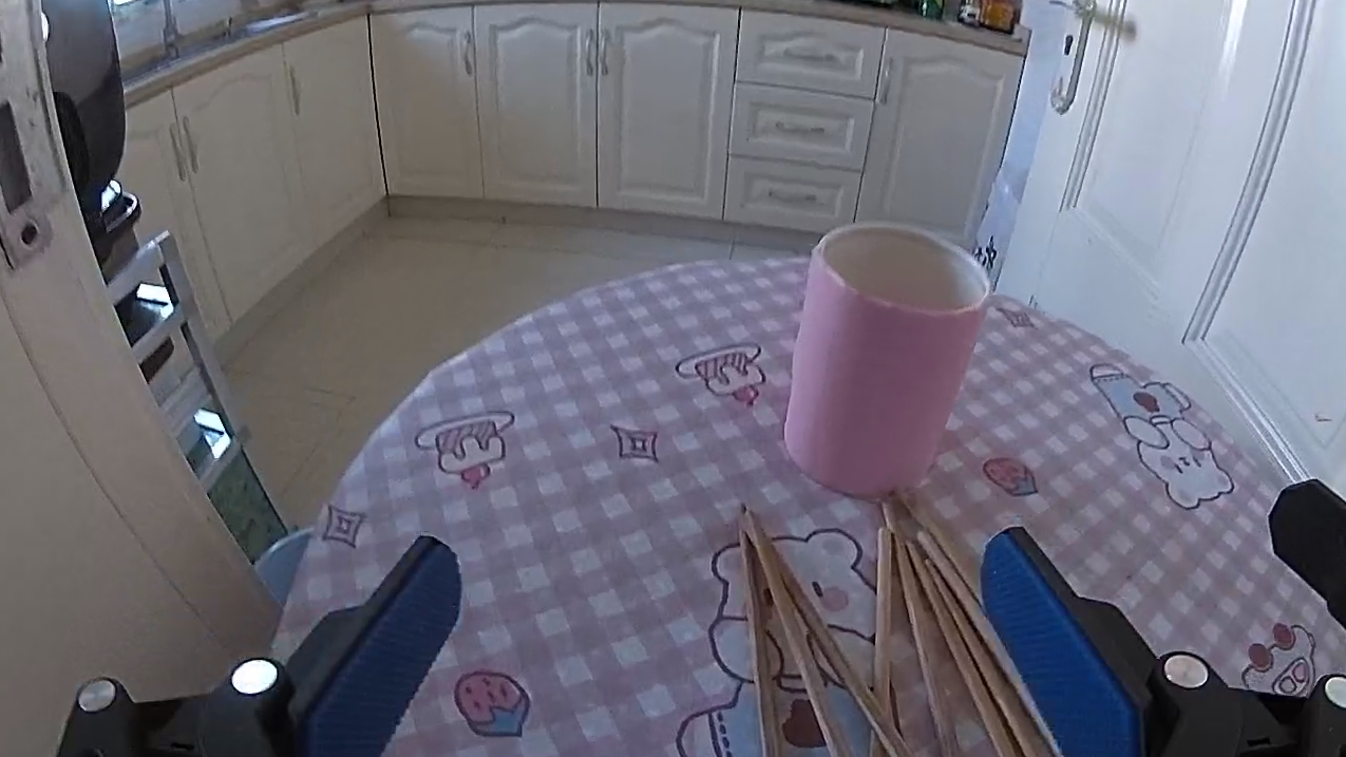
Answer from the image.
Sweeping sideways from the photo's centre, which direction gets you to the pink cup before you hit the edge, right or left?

right

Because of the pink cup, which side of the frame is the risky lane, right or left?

right

